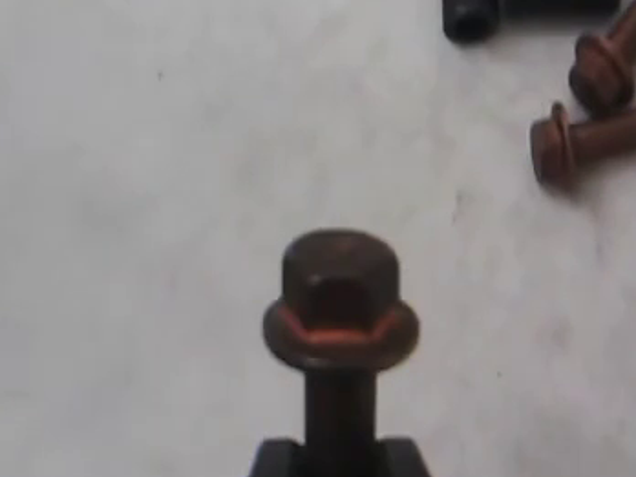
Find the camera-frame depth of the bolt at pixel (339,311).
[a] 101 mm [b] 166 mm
a
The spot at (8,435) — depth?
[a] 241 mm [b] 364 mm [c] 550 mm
a
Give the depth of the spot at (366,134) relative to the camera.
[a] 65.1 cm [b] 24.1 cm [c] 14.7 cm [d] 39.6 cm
b
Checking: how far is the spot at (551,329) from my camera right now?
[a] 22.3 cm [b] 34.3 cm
a
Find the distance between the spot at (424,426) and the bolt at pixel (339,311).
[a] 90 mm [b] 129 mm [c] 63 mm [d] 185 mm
b
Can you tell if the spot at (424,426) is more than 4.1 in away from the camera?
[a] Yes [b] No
a
